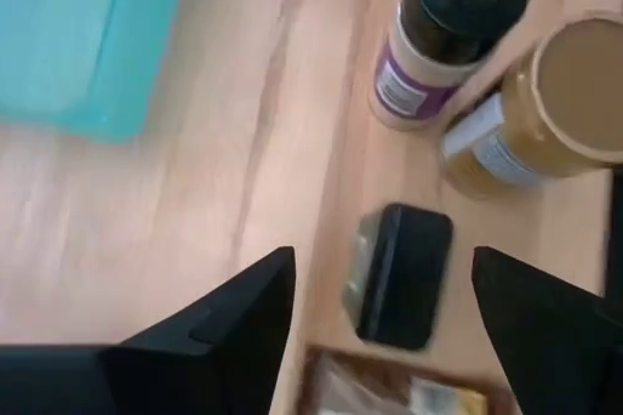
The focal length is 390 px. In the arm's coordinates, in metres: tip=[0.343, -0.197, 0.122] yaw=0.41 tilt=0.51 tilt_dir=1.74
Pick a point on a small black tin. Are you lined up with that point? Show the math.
Small black tin: pixel (401, 276)
Going straight down, the gripper lands at: (334, 264)
Gap right in the image ≈ 0.019 m
Gap up in the image ≈ -0.005 m
Image right, in the arm's axes = (cos(yaw), sin(yaw)) = (cos(0.41), sin(0.41)) = (0.917, 0.399)
Image up, in the arm's axes = (-sin(yaw), cos(yaw)) = (-0.399, 0.917)
Move = gap right × image right + gap up × image up = 0.019 × (0.917, 0.399) + (-0.005) × (-0.399, 0.917) = (0.019, 0.003) m
Goal = tip + move = (0.343, -0.197) + (0.019, 0.003) = (0.362, -0.194) m
Length of the move = √(0.019² + 0.003²) = 0.019 m
Lined up (within 0.02 m)? 0.019 < 0.02, so yes
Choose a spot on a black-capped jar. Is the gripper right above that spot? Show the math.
Black-capped jar: pixel (440, 33)
Going straight down, the gripper lands at: (334, 264)
Gap right in the image ≈ 0.028 m
Gap up in the image ≈ 0.084 m
Image right, in the arm's axes = (cos(yaw), sin(yaw)) = (cos(0.41), sin(0.41)) = (0.917, 0.399)
Image up, in the arm's axes = (-sin(yaw), cos(yaw)) = (-0.399, 0.917)
Move = gap right × image right + gap up × image up = 0.028 × (0.917, 0.399) + 0.084 × (-0.399, 0.917) = (-0.008, 0.088) m
Goal = tip + move = (0.343, -0.197) + (-0.008, 0.088) = (0.335, -0.109) m
Length of the move = √((-0.008)² + 0.088²) = 0.088 m
Lined up (within 0.02 m)? 0.088 ≥ 0.02, so no
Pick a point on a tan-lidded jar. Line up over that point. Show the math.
Tan-lidded jar: pixel (572, 100)
Going straight down, the gripper lands at: (334, 264)
Gap right in the image ≈ 0.076 m
Gap up in the image ≈ 0.059 m
Image right, in the arm's axes = (cos(yaw), sin(yaw)) = (cos(0.41), sin(0.41)) = (0.917, 0.399)
Image up, in the arm's axes = (-sin(yaw), cos(yaw)) = (-0.399, 0.917)
Move = gap right × image right + gap up × image up = 0.076 × (0.917, 0.399) + 0.059 × (-0.399, 0.917) = (0.046, 0.084) m
Goal = tip + move = (0.343, -0.197) + (0.046, 0.084) = (0.389, -0.113) m
Length of the move = √(0.046² + 0.084²) = 0.096 m
Lined up before moving (within 0.02 m)? 0.096 ≥ 0.02, so no
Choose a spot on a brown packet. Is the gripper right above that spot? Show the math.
Brown packet: pixel (392, 396)
Going straight down, the gripper lands at: (334, 264)
Gap right in the image ≈ 0.032 m
Gap up in the image ≈ -0.074 m
Image right, in the arm's axes = (cos(yaw), sin(yaw)) = (cos(0.41), sin(0.41)) = (0.917, 0.399)
Image up, in the arm's axes = (-sin(yaw), cos(yaw)) = (-0.399, 0.917)
Move = gap right × image right + gap up × image up = 0.032 × (0.917, 0.399) + (-0.074) × (-0.399, 0.917) = (0.059, -0.055) m
Goal = tip + move = (0.343, -0.197) + (0.059, -0.055) = (0.402, -0.252) m
Length of the move = √(0.059² + (-0.055)²) = 0.081 m
Lined up (within 0.02 m)? 0.081 ≥ 0.02, so no
